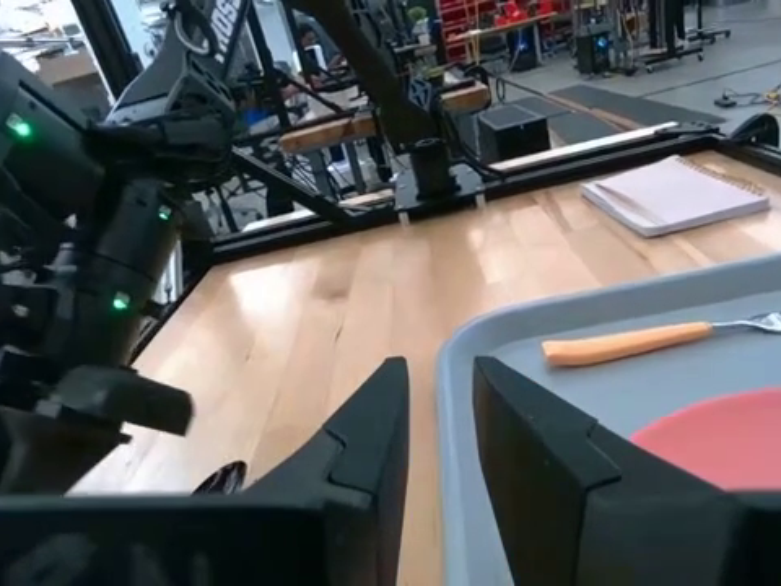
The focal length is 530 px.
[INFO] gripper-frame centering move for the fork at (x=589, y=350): 116 millimetres right, then 105 millimetres down
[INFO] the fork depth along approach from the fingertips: 220 millimetres
